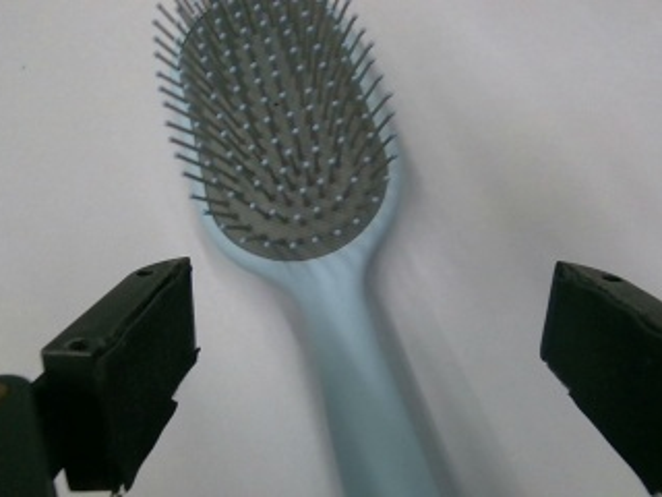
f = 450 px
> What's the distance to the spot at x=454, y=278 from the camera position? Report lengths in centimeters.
roughly 15.9cm
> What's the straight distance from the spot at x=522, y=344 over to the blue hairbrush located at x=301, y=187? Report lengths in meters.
roughly 0.092m
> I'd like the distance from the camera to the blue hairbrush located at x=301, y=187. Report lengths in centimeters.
roughly 15.3cm
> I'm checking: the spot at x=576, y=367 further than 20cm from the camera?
no
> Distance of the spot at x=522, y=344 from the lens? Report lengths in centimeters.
roughly 15.3cm
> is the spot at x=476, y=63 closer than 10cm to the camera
no
